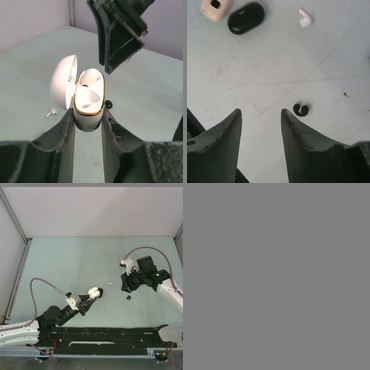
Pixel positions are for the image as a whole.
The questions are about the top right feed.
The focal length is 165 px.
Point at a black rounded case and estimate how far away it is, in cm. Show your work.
Location: (246, 18)
Edge pixels: (229, 28), (263, 8)
Apparent size = sqrt((263 - 229)^2 + (28 - 8)^2) = 39 px
Physical size ≈ 6.5 cm
Depth = focal length * physical size / apparent size = 165 * 6.5 / 39 = 27.5 cm
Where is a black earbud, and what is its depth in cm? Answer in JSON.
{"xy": [303, 109], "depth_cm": 28.1}
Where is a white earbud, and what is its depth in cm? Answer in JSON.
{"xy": [305, 18], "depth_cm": 26.8}
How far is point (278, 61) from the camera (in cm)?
28.9
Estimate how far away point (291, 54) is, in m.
0.283
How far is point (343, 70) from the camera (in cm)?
27.0
